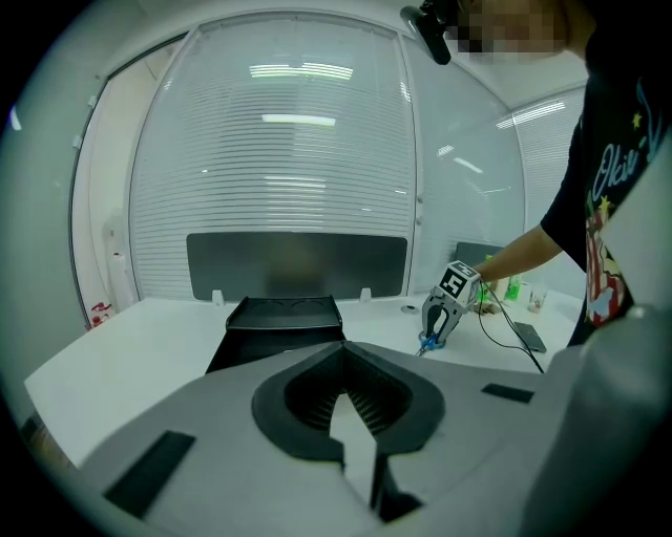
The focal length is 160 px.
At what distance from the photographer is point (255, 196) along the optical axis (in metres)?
0.471

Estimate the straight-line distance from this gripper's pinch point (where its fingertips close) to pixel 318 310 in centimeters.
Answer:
28.0

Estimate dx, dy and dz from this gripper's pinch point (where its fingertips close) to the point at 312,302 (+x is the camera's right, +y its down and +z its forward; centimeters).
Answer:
(-8.1, 4.8, 30.7)

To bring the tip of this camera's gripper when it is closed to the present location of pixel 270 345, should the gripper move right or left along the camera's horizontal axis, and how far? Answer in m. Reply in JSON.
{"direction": "left", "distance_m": 0.152}

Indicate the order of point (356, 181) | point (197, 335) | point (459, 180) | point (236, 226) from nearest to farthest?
point (197, 335) → point (236, 226) → point (356, 181) → point (459, 180)

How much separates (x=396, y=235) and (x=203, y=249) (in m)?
0.705

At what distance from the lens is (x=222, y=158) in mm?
414

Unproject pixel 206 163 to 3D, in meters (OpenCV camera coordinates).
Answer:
(-0.470, -0.362, 0.402)

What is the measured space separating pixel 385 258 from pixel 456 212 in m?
0.471

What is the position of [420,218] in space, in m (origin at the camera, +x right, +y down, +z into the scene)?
(0.336, -0.194, 0.603)

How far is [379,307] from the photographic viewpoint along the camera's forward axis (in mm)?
550

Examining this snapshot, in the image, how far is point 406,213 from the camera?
1.972ft

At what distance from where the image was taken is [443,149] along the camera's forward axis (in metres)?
0.578

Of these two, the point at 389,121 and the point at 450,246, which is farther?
the point at 450,246

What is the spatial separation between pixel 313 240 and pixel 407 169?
0.488m

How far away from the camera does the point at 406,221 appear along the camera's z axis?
608mm

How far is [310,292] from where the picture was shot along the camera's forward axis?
54.3 centimetres

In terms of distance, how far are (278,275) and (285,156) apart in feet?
1.341

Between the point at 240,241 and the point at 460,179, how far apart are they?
3.305ft

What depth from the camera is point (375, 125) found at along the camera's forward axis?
0.503 metres

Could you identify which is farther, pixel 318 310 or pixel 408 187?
pixel 408 187

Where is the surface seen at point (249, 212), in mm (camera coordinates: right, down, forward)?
(-302, -178, 476)

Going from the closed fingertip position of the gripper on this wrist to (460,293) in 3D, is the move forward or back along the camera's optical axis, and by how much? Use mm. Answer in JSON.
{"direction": "forward", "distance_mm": 170}

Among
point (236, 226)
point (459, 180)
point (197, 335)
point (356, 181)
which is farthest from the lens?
point (459, 180)

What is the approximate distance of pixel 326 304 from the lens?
409 millimetres

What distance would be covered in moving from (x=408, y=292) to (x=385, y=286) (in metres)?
0.138

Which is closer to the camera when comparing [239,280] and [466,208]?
[239,280]
